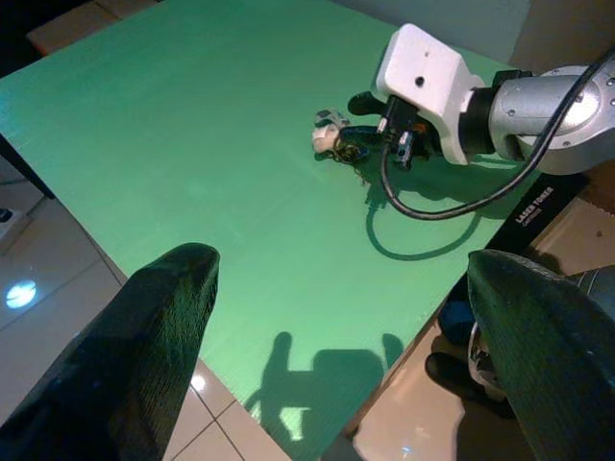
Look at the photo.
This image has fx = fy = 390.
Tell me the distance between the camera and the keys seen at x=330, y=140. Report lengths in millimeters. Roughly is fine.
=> 383 mm.
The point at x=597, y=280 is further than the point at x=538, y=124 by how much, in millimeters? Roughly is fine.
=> 97 mm.
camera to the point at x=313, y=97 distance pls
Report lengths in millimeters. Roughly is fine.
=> 453 mm.
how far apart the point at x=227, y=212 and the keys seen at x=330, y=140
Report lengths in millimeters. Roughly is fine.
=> 122 mm.
